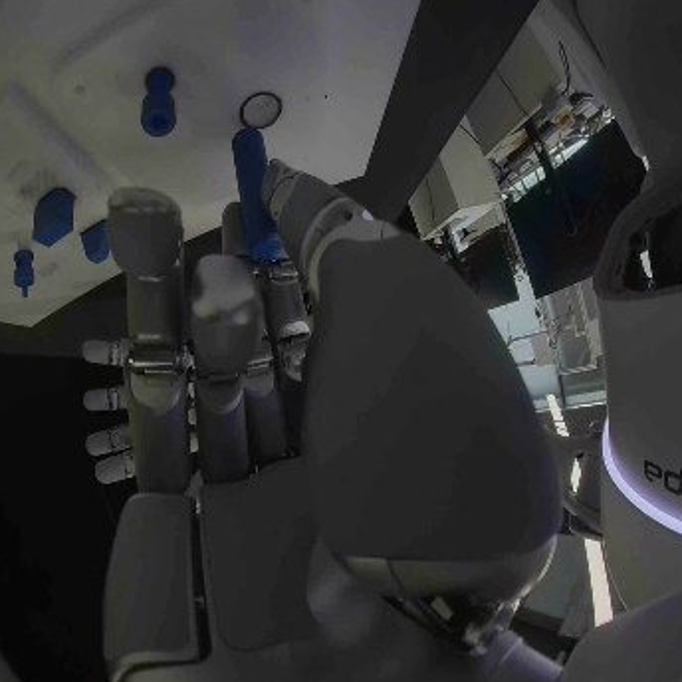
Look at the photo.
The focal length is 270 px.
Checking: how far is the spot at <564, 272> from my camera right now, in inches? About 32.3 inches.
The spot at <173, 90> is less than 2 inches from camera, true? No.
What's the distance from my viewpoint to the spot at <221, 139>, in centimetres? About 11.6 centimetres.
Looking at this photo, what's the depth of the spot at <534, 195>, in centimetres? About 82.1 centimetres.
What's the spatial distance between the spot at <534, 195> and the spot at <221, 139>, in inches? About 45.0 inches.
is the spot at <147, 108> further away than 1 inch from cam Yes.
